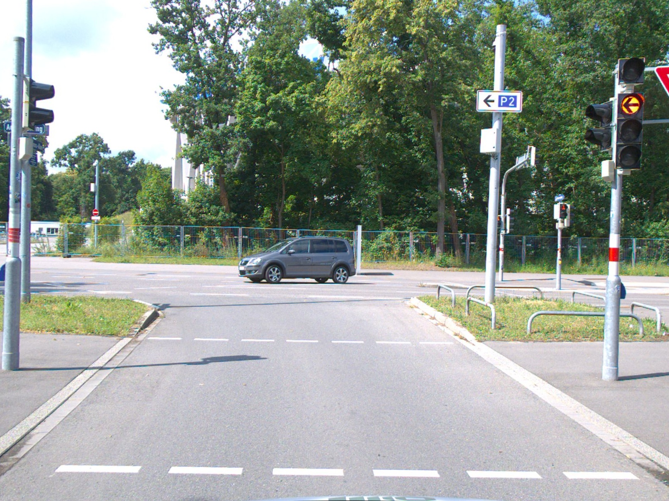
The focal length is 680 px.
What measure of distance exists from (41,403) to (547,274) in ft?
112

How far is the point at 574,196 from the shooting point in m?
44.3

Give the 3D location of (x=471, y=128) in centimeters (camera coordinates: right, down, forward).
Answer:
(935, -796, 4588)

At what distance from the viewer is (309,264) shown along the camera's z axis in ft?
79.8

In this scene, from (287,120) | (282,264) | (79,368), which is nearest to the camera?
(79,368)

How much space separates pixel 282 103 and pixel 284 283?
19436mm

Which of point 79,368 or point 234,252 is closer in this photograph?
point 79,368

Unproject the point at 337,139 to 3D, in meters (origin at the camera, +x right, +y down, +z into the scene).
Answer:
(0.17, -6.54, 41.73)

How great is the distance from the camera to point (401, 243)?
43.0 meters

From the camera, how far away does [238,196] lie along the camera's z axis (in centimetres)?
4496

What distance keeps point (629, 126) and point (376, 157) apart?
118 ft

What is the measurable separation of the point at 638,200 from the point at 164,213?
3367 cm

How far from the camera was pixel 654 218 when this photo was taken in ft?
145

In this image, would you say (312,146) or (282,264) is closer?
(282,264)

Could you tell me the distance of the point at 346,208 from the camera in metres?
44.9

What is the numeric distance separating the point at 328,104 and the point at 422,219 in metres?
9.13

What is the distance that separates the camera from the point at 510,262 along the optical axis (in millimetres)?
39203

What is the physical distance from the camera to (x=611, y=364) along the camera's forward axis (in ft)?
25.1

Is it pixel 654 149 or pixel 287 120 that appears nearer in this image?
pixel 287 120

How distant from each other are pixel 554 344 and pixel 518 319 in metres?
2.20

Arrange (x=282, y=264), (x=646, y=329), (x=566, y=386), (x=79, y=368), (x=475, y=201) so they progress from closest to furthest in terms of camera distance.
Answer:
1. (x=566, y=386)
2. (x=79, y=368)
3. (x=646, y=329)
4. (x=282, y=264)
5. (x=475, y=201)

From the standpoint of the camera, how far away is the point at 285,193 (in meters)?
45.1

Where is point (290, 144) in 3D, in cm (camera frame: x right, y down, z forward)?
(-292, -669, 4451)
